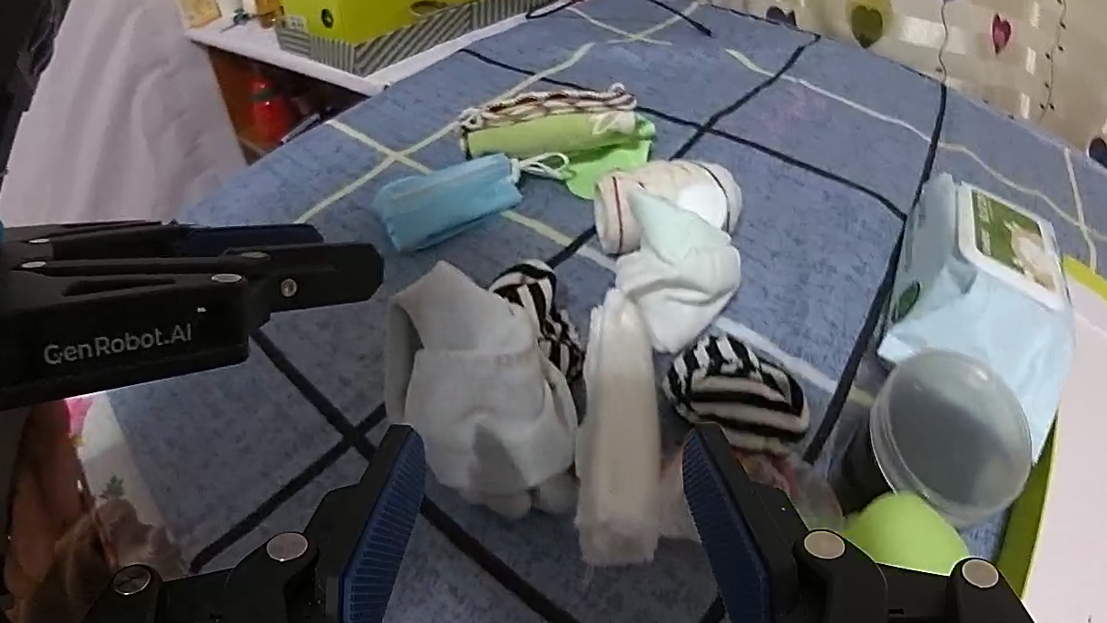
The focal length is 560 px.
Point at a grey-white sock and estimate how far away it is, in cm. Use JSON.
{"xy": [480, 391], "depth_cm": 17.1}
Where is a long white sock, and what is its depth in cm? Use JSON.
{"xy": [619, 436], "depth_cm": 18.8}
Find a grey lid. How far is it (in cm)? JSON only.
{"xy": [951, 436], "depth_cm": 15.4}
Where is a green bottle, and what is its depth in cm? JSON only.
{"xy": [906, 533], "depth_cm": 13.2}
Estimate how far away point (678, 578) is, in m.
0.184
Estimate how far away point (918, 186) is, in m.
0.343
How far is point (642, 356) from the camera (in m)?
0.216
